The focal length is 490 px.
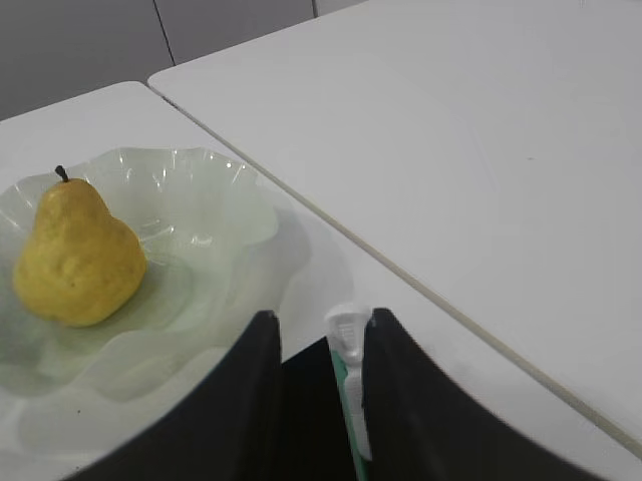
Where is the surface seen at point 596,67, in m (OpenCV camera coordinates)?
(0.298, -0.168, 0.542)

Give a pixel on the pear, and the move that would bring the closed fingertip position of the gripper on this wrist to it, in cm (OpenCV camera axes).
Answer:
(79, 263), offset (-14.0, -0.1, 16.7)

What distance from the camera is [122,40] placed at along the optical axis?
43.80 inches

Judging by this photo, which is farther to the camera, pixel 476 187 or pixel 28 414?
pixel 476 187

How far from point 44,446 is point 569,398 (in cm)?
26.8

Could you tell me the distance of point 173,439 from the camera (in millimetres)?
68

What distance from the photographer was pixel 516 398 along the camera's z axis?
249 millimetres

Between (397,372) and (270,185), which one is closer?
(397,372)

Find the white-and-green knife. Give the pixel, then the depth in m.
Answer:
(348, 362), 0.154 m

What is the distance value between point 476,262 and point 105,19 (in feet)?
3.441

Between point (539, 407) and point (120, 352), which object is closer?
point (539, 407)

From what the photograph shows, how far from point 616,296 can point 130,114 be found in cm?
53.4

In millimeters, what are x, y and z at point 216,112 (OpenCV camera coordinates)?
(-125, -127, 575)

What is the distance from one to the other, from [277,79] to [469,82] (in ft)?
0.785

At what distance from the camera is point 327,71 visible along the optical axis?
635 mm

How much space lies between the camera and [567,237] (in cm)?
33.6

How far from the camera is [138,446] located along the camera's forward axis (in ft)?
0.219

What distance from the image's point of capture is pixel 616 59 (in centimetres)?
55.2

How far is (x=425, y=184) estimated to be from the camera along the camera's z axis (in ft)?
1.331
